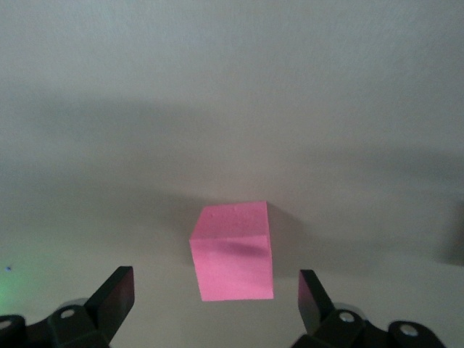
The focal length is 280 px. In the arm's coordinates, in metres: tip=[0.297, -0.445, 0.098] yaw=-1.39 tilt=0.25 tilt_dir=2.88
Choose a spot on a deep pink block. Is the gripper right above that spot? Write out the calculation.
Deep pink block: pixel (229, 239)
Where the gripper would land: (226, 242)
Gap right in the image: about 0.002 m
Gap up in the image: about 0.003 m
Image right, in the arm's axes = (cos(yaw), sin(yaw)) = (cos(-1.39), sin(-1.39)) = (0.180, -0.984)
Image up, in the arm's axes = (-sin(yaw), cos(yaw)) = (0.984, 0.180)
Move = gap right * image right + gap up * image up = 0.002 * (0.180, -0.984) + 0.003 * (0.984, 0.180) = (0.003, -0.001) m
Target = tip + move = (0.297, -0.445) + (0.003, -0.001) = (0.300, -0.446) m
Distance to move = sqrt(0.003^2 + (-0.001)^2) = 0.003 m
Lined up (within 0.02 m)? 0.003 < 0.02, so yes
